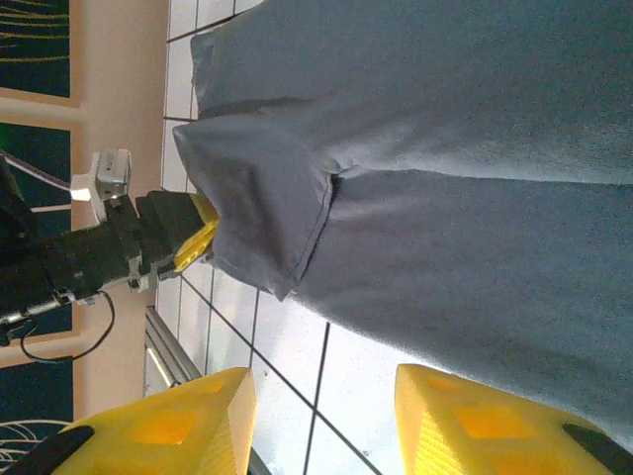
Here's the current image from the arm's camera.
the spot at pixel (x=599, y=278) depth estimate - 0.14m
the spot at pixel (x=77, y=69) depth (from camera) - 0.52m
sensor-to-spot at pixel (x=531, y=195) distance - 0.16m
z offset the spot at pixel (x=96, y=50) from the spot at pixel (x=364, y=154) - 0.29m
